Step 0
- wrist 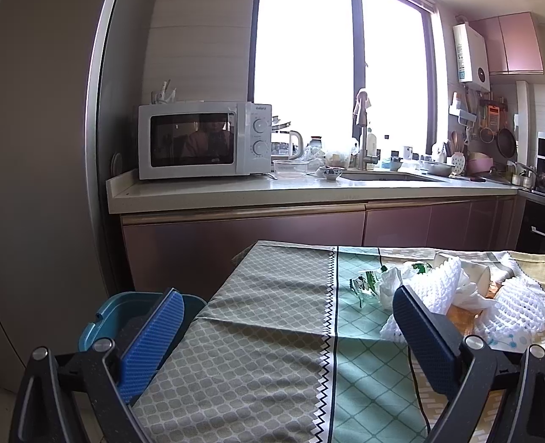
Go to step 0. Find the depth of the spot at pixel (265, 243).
The spot at pixel (265, 243) appears at a camera distance of 0.57 meters.

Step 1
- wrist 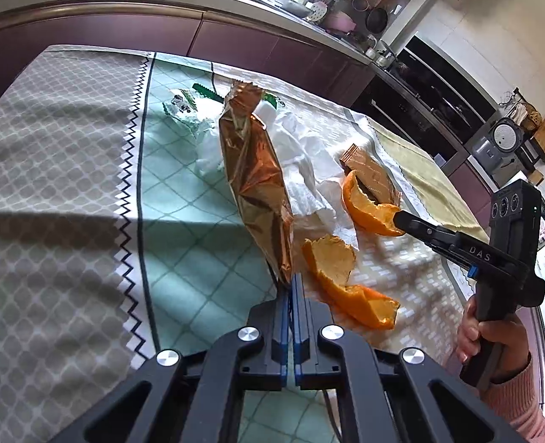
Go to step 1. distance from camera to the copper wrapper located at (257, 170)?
Relative to the camera, the copper wrapper located at (257, 170) sits at a depth of 0.11 meters.

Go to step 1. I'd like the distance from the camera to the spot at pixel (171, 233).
The depth of the spot at pixel (171, 233) is 0.15 meters.

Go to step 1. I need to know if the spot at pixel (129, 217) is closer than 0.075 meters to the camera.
no

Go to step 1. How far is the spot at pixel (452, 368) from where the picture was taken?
The distance from the camera to the spot at pixel (452, 368) comes out to 0.20 meters.

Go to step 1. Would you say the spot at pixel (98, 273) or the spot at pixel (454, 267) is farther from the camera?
Measured from the camera, the farther of the spot at pixel (98, 273) and the spot at pixel (454, 267) is the spot at pixel (454, 267).

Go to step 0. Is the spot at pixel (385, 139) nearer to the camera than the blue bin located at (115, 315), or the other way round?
Of the two, the blue bin located at (115, 315) and the spot at pixel (385, 139), the one nearest the camera is the blue bin located at (115, 315).

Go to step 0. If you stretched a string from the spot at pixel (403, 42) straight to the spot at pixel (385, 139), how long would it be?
The distance of the spot at pixel (403, 42) from the spot at pixel (385, 139) is about 0.91 meters.

